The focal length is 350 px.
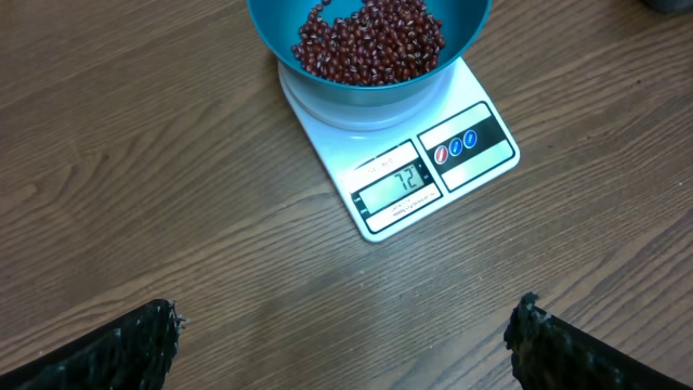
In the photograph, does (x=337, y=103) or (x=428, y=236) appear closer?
(x=337, y=103)

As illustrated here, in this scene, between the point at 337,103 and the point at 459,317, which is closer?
the point at 337,103

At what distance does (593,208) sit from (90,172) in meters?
0.451

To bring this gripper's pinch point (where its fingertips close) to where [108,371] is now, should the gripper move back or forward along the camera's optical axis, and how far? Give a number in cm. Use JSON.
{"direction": "back", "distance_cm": 2.4}

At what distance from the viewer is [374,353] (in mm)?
282

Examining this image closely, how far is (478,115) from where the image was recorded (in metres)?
0.300

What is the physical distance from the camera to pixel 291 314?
0.289m

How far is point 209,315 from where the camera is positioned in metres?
0.291

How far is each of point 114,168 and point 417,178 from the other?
27.4cm

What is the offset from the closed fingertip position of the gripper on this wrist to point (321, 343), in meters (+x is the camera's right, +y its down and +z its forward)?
(-0.021, 0.086, 0.189)

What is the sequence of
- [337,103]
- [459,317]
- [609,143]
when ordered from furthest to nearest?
1. [609,143]
2. [459,317]
3. [337,103]

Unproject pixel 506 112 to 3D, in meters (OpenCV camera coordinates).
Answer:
(0.145, -0.077, 0.321)

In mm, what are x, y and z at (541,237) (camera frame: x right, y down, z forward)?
(164, 36, 297)

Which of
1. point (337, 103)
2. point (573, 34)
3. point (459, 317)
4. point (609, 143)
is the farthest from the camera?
point (573, 34)

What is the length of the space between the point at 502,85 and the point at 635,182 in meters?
0.143

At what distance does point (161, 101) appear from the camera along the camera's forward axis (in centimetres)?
33.4

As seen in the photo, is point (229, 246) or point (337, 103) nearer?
point (337, 103)

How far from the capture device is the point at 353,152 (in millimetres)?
294

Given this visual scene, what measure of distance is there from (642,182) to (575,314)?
0.132 m

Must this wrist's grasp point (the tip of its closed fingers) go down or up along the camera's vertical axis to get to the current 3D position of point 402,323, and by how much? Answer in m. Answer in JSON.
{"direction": "down", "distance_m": 0.070}

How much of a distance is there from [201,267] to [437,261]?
0.658 feet

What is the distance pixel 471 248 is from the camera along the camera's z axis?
11.67 inches

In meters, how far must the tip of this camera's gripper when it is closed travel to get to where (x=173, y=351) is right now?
0.049

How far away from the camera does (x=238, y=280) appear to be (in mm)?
296

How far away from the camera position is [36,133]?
0.330 m

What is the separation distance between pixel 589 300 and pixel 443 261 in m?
0.122

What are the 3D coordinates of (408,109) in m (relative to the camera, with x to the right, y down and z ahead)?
(0.048, -0.068, 0.280)
